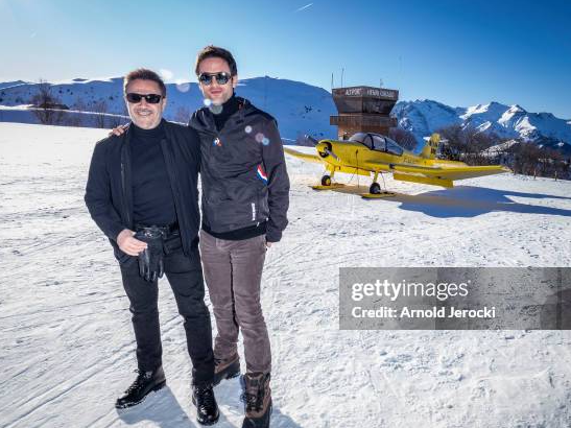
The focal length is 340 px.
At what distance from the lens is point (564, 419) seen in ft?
7.97

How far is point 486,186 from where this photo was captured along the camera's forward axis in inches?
590

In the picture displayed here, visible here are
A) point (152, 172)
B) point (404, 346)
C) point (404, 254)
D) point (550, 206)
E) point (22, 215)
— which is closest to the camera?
point (152, 172)

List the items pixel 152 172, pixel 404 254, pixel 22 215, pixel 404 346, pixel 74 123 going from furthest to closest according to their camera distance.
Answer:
pixel 74 123
pixel 22 215
pixel 404 254
pixel 404 346
pixel 152 172

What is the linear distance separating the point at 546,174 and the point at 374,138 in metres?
63.6

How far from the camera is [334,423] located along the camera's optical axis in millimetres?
2357

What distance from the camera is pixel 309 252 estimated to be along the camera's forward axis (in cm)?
582

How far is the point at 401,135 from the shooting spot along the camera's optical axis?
80398mm

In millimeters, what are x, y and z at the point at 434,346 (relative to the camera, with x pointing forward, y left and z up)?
(3349, -1476, -1308)

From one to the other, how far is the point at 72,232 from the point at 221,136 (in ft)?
17.8

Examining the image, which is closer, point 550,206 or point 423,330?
point 423,330

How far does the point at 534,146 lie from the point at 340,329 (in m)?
87.6

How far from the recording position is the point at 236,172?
236cm

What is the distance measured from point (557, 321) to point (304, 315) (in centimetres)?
283

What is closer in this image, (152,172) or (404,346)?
(152,172)

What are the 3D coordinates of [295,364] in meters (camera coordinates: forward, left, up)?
(2.97, -0.09, -1.33)

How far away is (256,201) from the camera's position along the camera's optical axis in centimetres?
239

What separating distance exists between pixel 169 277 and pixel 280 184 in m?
1.04

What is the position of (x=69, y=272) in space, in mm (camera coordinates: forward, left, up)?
(4643, 2998, -818)

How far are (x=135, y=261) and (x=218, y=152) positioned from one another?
962 millimetres

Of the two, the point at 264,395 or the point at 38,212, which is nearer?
the point at 264,395

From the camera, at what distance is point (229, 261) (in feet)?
7.99

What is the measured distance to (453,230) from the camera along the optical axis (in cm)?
747
